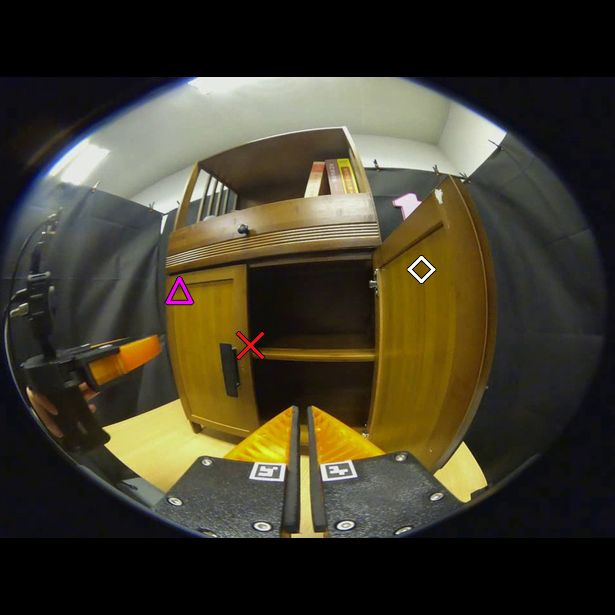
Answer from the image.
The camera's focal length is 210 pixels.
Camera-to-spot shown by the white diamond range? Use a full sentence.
The camera is separated from the spot shown by the white diamond by 0.184 meters.
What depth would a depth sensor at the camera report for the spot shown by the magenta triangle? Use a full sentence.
Seen from the camera, the spot shown by the magenta triangle lies at a depth of 0.490 meters.
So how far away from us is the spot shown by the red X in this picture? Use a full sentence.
In this image, the depth of the spot shown by the red X is roughly 0.457 meters.
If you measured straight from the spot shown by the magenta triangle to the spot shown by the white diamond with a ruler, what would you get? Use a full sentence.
distance from the spot shown by the magenta triangle to the spot shown by the white diamond is roughly 0.563 meters
